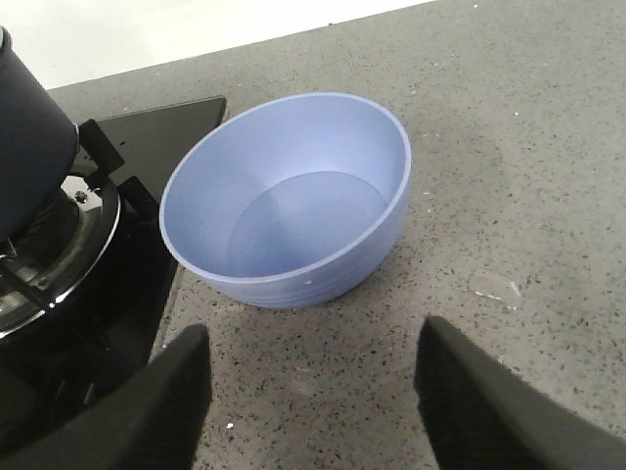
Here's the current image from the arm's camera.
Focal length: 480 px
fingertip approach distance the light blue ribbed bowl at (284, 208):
22.5 cm
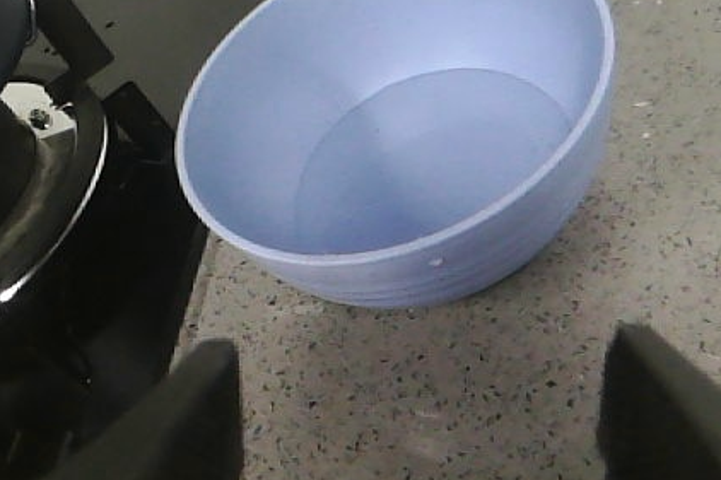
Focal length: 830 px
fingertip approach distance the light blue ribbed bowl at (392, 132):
22.5 cm
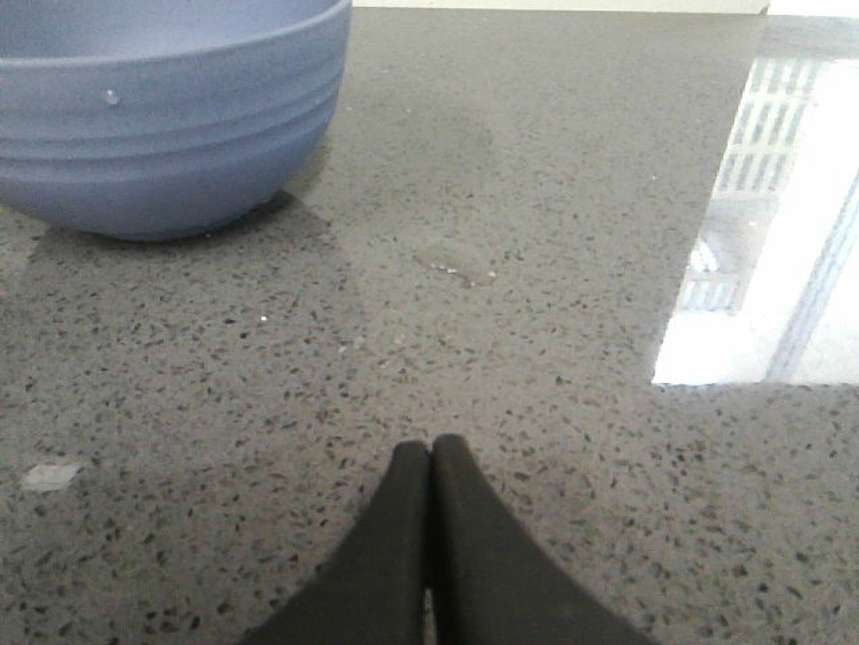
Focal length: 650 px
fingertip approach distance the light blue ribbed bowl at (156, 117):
8.2 cm
